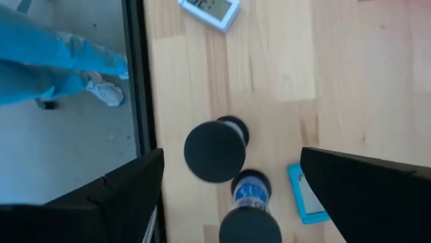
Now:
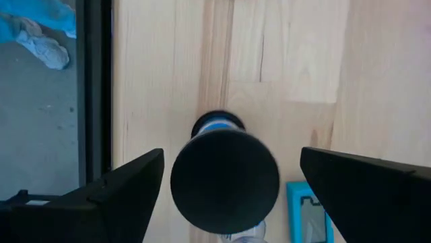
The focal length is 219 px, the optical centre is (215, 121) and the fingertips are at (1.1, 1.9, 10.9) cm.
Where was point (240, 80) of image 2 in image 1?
[238, 92]
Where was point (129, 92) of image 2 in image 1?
[164, 112]
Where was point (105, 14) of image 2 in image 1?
[144, 59]
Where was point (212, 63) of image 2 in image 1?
[217, 83]
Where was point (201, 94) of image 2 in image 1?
[212, 106]
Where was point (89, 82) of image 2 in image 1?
[139, 107]
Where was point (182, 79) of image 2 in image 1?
[198, 97]
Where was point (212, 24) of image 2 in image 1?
[213, 57]
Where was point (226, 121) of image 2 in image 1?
[228, 122]
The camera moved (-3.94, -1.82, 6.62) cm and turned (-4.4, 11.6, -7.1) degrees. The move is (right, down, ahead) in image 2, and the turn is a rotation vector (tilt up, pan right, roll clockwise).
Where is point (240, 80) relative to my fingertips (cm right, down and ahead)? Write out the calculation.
In image 1: (238, 92)
Lens distortion: small
With the camera's turn undone = (238, 92) rotated by (4.4, -11.6, 7.1) degrees = (198, 75)
Parallax in x = 198 - 240 = -42 px
Pixels from centre = 198 - 215 = -17 px
Depth = (focal length * move right - pixels from centre * move ahead) / parallax = (219 * (-3.94) - (-17) * 6.62) / (-42) = (-862.86 - (-112.54)) / (-42) = -750.32 / (-42) = 17.9 cm
Right of the camera = (x - centre x) * depth / focal length = (240 - 215) * 17.9 / 219 = 2.0 cm
Down from the camera = (y - centre y) * depth / focal length = (80 - 121) * 17.9 / 219 = -3.4 cm
Offset = (right, down, depth) - fingertips = (2.0, -3.4, 17.9) - (1.1, 1.9, 10.9) = (0.9, -5.3, 7.0) cm
Between the fingers? no
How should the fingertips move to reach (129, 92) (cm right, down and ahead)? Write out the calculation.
In image 1: (164, 112)
Lens distortion: small
With the camera's turn undone = (164, 112) rotated by (4.4, -11.6, 7.1) degrees = (117, 84)
Parallax in x = 117 - 129 = -12 px
Pixels from centre = 117 - 215 = -98 px
Depth = (focal length * move right - pixels from centre * move ahead) / parallax = (219 * (-3.94) - (-98) * 6.62) / (-12) = (-862.86 - (-648.76)) / (-12) = -214.1 / (-12) = 17.8 cm
Right of the camera = (x - centre x) * depth / focal length = (129 - 215) * 17.8 / 219 = -7.0 cm
Down from the camera = (y - centre y) * depth / focal length = (92 - 121) * 17.8 / 219 = -2.4 cm
Offset = (right, down, depth) - fingertips = (-7.0, -2.4, 17.8) - (1.1, 1.9, 10.9) = (-8.1, -4.3, 6.9) cm
Between the fingers? no
